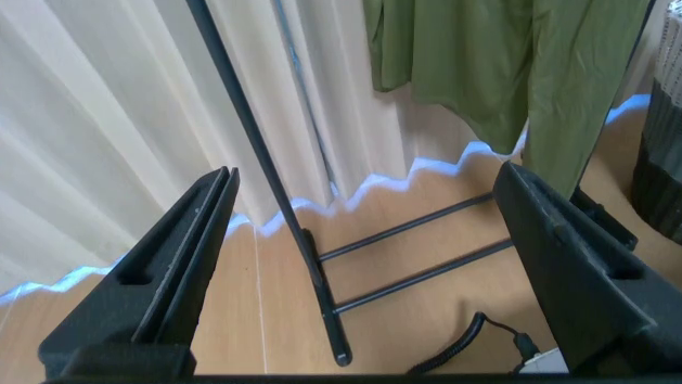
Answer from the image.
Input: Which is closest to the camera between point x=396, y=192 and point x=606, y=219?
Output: point x=606, y=219
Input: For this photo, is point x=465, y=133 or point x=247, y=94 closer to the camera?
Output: point x=247, y=94
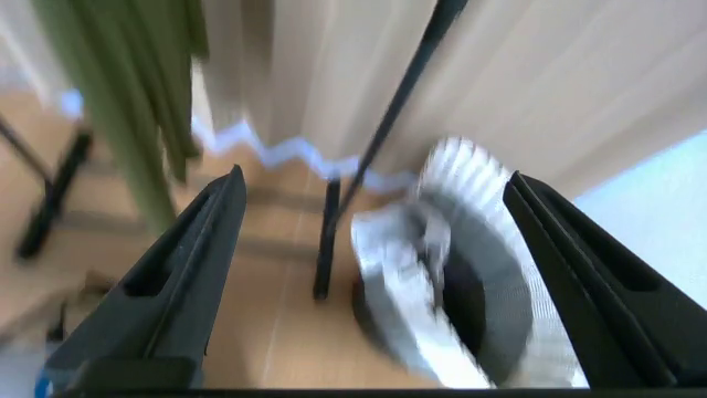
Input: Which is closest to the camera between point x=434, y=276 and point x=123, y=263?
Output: point x=434, y=276
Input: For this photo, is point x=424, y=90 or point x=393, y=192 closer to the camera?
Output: point x=424, y=90
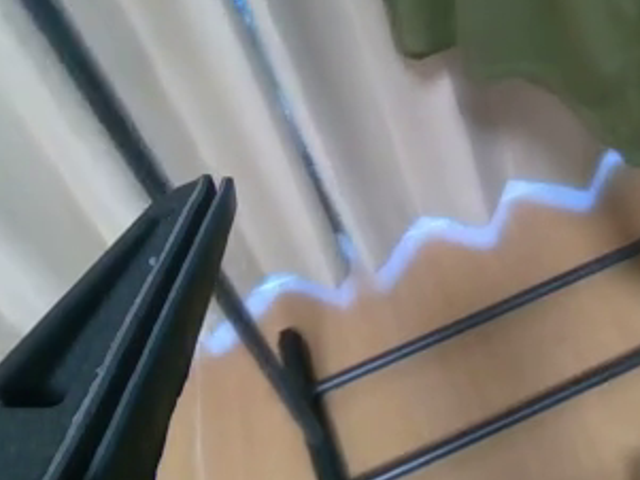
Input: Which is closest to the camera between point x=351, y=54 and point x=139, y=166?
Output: point x=139, y=166
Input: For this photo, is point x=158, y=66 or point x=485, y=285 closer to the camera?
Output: point x=158, y=66
